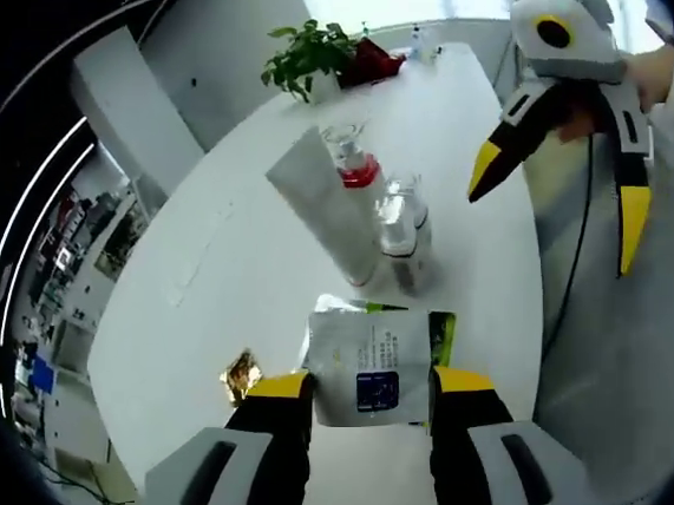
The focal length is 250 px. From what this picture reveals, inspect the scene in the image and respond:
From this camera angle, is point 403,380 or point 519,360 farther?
point 519,360

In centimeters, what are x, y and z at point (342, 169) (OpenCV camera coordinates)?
(0.4, -7.2, 20.8)

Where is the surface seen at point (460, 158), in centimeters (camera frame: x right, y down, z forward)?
(20.7, -16.1, 36.5)

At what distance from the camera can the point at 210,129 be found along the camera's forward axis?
283.3 cm

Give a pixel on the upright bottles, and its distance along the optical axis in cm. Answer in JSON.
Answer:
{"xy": [401, 228], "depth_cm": 18.3}

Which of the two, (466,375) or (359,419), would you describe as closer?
(466,375)

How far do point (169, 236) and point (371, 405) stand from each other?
2.493 ft

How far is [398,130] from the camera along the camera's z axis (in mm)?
491

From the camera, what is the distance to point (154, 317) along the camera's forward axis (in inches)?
17.34

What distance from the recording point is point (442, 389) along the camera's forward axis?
78mm

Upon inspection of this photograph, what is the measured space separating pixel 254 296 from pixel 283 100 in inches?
44.81

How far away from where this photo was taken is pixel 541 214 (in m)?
0.247

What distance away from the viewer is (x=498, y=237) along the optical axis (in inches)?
10.20

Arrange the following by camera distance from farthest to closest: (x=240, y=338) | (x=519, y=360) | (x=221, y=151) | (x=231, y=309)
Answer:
1. (x=221, y=151)
2. (x=231, y=309)
3. (x=240, y=338)
4. (x=519, y=360)

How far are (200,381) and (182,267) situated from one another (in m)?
0.294

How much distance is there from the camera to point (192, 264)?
1.574 ft

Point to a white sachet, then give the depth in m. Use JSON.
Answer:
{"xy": [368, 368], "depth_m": 0.114}

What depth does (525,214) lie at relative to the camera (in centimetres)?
26.0

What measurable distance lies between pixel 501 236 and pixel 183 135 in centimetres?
317.8

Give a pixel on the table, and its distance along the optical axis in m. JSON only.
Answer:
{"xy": [234, 246], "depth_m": 0.450}
